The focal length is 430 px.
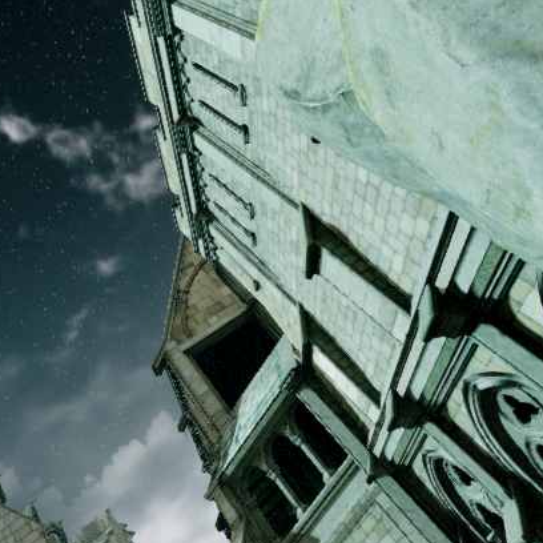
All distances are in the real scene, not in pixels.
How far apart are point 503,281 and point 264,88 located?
559 cm

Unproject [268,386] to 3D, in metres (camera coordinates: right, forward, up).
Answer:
(-0.08, 14.14, -3.62)

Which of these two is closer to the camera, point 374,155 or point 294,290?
point 374,155

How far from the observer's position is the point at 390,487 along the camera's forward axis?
10668 mm

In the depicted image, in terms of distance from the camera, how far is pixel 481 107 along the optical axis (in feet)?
5.00

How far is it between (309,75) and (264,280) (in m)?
8.89

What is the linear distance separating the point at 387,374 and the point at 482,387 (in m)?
2.25

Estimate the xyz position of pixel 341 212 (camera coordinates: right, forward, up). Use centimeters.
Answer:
(131, 783, 114)

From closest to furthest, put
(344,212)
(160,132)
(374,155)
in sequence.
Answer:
1. (374,155)
2. (344,212)
3. (160,132)

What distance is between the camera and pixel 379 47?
1977 millimetres

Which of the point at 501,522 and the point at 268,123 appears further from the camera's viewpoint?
the point at 501,522

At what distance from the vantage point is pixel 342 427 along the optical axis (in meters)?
11.5

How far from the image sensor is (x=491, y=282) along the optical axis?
5530 millimetres

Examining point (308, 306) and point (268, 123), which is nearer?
point (268, 123)

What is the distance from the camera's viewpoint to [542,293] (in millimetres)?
5200

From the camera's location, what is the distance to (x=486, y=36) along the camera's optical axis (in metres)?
1.43

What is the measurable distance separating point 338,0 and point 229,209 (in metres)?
10.7

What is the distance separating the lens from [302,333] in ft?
35.4

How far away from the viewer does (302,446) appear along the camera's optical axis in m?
13.0

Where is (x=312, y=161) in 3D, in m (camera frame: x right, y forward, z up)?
(0.78, 7.88, 2.11)

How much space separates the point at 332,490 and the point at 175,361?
8.25m

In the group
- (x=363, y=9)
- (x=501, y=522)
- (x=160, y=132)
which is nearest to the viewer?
(x=363, y=9)

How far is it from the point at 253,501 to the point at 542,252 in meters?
12.7
